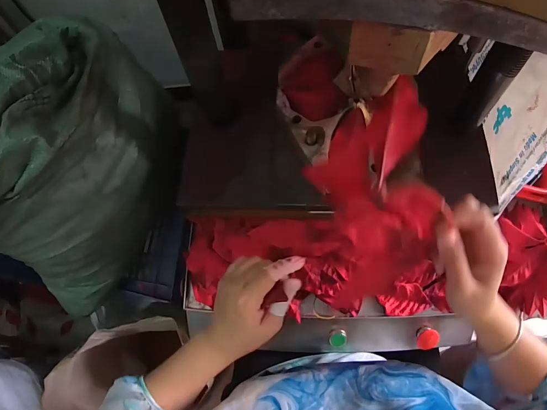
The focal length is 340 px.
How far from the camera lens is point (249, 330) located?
34.3cm

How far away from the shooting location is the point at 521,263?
45.1 cm

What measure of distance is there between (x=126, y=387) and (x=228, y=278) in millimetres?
191

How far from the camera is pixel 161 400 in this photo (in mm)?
328

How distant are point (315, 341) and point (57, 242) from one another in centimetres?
44.2

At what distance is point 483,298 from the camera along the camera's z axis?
0.817 feet

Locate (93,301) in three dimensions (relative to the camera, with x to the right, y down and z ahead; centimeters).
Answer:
(-37.8, 19.8, 61.0)

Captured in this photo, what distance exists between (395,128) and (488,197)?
0.270 m

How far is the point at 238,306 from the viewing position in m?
0.328

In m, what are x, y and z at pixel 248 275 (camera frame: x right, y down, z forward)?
(-0.028, 0.076, 0.360)

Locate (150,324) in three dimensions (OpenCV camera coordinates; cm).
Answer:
(-23.4, 22.0, 57.4)

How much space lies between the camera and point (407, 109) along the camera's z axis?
278 mm

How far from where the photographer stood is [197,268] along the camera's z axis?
0.522 m

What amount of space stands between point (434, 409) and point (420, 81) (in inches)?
16.76

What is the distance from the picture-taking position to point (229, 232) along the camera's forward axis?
21.19 inches

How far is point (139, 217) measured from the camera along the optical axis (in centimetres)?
55.9
